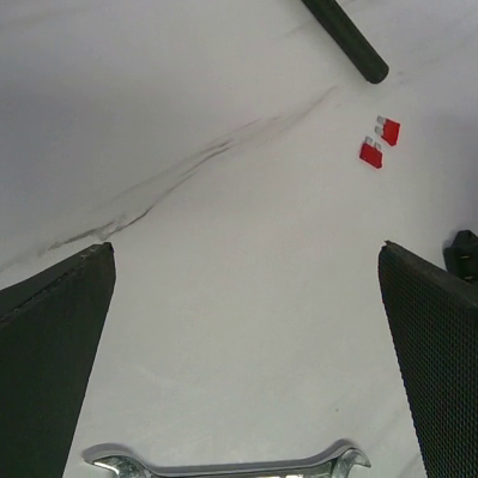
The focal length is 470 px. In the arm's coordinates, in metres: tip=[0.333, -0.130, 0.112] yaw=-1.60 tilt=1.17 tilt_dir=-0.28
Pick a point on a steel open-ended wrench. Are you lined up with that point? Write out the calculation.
Steel open-ended wrench: pixel (334, 457)
Going straight down, the gripper lands at: (126, 268)
Gap right in the image ≈ 0.127 m
Gap up in the image ≈ -0.106 m
Image right, in the arm's axes = (cos(yaw), sin(yaw)) = (cos(-1.60), sin(-1.60)) = (-0.029, -1.000)
Image up, in the arm's axes = (-sin(yaw), cos(yaw)) = (1.000, -0.029)
Move = gap right · image right + gap up · image up = 0.127 · (-0.029, -1.000) + (-0.106) · (1.000, -0.029) = (-0.110, -0.124) m
New position = tip + move = (0.333, -0.130) + (-0.110, -0.124) = (0.223, -0.254) m
Distance to move = √((-0.110)² + (-0.124)²) = 0.166 m
Lined up (within 0.02 m)? 0.166 ≥ 0.02, so no
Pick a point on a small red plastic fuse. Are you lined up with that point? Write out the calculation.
Small red plastic fuse: pixel (387, 131)
Going straight down, the gripper lands at: (126, 268)
Gap right in the image ≈ 0.190 m
Gap up in the image ≈ 0.107 m
Image right, in the arm's axes = (cos(yaw), sin(yaw)) = (cos(-1.60), sin(-1.60)) = (-0.029, -1.000)
Image up, in the arm's axes = (-sin(yaw), cos(yaw)) = (1.000, -0.029)
Move = gap right · image right + gap up · image up = 0.190 · (-0.029, -1.000) + 0.107 · (1.000, -0.029) = (0.101, -0.193) m
New position = tip + move = (0.333, -0.130) + (0.101, -0.193) = (0.434, -0.323) m
Distance to move = √(0.101² + (-0.193)²) = 0.218 m
Lined up (within 0.02 m)? 0.218 ≥ 0.02, so no
